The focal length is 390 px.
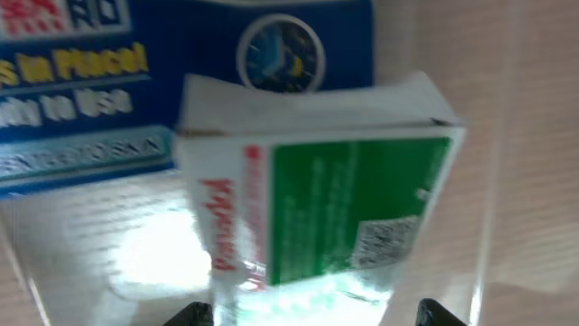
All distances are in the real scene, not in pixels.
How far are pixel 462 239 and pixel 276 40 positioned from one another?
122mm

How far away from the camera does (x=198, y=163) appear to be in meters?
0.068

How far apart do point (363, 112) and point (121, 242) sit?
9.8 centimetres

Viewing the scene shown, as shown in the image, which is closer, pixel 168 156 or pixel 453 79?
pixel 168 156

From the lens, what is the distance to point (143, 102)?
0.090 m

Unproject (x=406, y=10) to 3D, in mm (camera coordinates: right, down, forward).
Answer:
(38, -50, 130)

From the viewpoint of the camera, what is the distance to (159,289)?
141 millimetres

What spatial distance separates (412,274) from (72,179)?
0.438 feet

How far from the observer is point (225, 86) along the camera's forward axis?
0.086 metres

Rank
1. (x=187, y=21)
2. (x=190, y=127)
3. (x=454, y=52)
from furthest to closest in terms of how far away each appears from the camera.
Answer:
(x=454, y=52) > (x=187, y=21) > (x=190, y=127)

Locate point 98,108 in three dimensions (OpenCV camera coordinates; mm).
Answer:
(-42, -12, 89)

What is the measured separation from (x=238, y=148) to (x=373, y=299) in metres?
0.056

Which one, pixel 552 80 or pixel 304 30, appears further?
pixel 552 80

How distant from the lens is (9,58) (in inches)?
3.24

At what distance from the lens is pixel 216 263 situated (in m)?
0.081

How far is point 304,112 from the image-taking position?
73mm

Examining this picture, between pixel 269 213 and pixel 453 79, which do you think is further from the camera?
pixel 453 79

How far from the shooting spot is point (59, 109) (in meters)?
0.087

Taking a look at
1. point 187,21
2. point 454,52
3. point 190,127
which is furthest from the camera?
point 454,52

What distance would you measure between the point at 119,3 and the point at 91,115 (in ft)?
0.081

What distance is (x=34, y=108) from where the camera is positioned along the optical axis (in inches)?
3.38

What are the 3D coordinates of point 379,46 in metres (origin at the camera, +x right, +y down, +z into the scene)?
(0.030, -0.039, 0.132)

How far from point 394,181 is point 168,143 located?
2.07 inches
